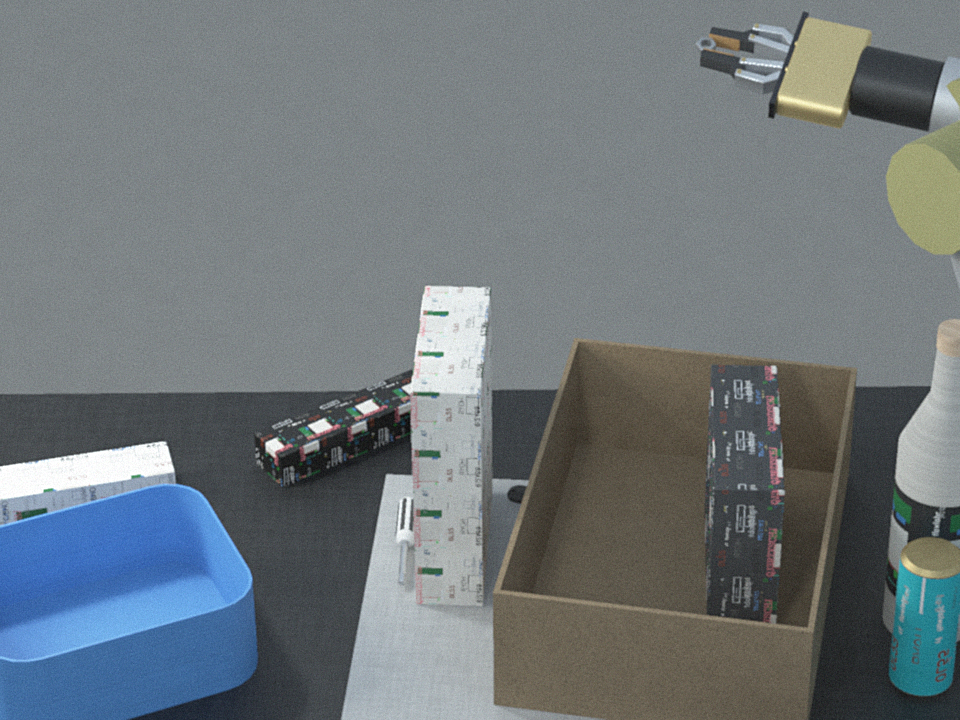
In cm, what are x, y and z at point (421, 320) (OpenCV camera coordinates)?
(-5.0, -3.4, 240.8)

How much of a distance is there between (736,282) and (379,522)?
2.108 metres

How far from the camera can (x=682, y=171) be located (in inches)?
191.70

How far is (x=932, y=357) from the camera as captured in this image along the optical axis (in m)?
4.386

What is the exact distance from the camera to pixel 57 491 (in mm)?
2525

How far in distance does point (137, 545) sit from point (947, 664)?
2.338 feet

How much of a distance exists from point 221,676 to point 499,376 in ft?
6.685

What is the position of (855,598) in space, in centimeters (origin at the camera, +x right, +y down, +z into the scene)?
(32.9, 20.9, 244.9)

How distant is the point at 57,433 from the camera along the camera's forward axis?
2.664 metres

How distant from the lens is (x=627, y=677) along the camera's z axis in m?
2.290

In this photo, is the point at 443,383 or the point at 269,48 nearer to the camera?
the point at 443,383

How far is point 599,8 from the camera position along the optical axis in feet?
17.666

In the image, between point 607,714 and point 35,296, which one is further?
point 35,296

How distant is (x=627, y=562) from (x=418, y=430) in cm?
26.4

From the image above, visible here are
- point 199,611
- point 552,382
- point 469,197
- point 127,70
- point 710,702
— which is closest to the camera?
point 710,702

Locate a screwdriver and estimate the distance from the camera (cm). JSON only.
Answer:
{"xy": [404, 534], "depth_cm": 250.2}

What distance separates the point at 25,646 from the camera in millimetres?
2399

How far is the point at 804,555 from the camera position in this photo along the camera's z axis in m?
2.495
